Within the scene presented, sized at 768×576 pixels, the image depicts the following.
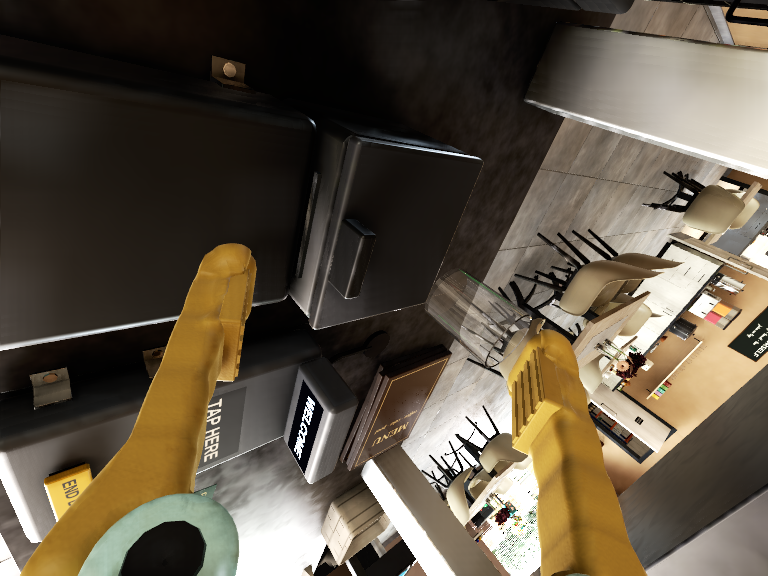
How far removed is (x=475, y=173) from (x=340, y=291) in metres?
0.123

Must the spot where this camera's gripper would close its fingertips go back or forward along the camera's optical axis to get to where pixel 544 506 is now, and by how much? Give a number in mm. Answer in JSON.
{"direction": "back", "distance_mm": 49}

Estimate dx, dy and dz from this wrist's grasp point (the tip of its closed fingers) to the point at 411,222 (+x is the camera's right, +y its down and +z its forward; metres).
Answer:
(0.015, -0.054, 0.092)

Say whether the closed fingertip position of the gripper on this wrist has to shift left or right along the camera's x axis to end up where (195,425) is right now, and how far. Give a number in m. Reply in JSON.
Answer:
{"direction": "left", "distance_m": 0.038}

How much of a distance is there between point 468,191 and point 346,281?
0.372 feet

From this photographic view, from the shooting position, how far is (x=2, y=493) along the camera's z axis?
26.0cm

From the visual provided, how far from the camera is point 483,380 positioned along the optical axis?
13.942 ft

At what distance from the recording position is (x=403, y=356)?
53.1cm

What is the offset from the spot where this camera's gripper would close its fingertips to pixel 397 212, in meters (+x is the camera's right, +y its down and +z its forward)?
(0.005, -0.057, 0.079)

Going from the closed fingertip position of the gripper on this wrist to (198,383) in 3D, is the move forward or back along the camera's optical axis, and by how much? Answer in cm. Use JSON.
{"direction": "back", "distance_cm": 6.1}

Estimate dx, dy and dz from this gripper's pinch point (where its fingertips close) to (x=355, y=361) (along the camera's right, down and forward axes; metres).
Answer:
(-0.039, 0.082, 0.323)

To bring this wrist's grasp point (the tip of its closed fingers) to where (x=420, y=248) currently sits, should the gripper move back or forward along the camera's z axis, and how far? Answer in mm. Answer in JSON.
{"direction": "forward", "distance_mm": 114}

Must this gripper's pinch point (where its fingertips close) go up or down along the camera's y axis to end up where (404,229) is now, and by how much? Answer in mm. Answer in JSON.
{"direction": "up", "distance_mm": 49}

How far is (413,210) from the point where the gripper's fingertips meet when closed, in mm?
107

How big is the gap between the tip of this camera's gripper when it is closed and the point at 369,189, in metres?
0.086

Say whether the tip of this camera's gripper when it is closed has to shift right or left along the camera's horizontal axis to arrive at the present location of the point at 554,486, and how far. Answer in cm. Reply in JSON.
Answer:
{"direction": "right", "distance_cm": 3.8}

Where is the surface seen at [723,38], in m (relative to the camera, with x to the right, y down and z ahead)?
(2.744, -2.017, 2.896)

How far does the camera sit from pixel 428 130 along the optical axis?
12.42 inches

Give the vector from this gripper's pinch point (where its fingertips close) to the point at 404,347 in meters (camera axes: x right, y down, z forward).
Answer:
(0.027, 0.074, 0.385)

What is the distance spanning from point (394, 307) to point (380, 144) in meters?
0.126
